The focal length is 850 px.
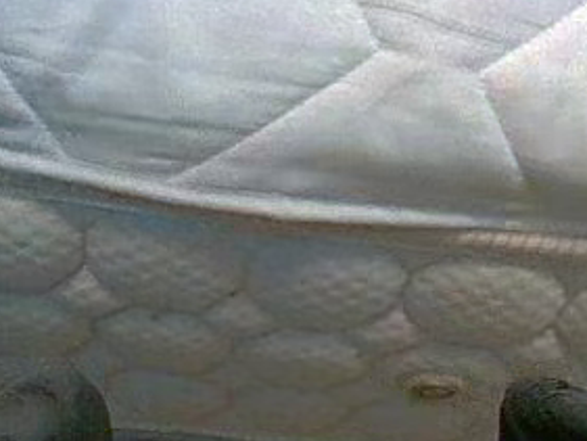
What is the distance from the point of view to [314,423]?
463mm

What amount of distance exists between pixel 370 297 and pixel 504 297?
56 mm

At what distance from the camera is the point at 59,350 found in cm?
39.9

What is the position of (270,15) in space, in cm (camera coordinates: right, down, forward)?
(-0.8, -6.7, 28.8)

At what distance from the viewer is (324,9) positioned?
290 millimetres

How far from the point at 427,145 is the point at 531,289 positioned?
0.303 feet

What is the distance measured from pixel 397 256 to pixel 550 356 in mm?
104

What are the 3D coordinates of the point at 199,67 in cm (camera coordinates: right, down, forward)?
(-3.2, -5.1, 28.9)

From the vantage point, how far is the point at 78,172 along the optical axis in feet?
1.010

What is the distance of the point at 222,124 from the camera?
0.971 ft

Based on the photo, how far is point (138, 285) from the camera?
0.354m

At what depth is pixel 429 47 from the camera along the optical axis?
0.294 metres

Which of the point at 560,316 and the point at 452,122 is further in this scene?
the point at 560,316

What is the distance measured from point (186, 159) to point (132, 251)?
5.6 centimetres

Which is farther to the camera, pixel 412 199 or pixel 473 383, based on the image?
pixel 473 383

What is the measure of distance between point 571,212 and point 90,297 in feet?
0.653

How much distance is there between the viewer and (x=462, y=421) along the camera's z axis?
0.452 metres

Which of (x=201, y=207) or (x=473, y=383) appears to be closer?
(x=201, y=207)

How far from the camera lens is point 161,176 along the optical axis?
0.308 meters

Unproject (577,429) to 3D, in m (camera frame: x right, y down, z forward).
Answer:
(0.029, 0.021, 0.085)

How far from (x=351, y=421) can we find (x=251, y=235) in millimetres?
174
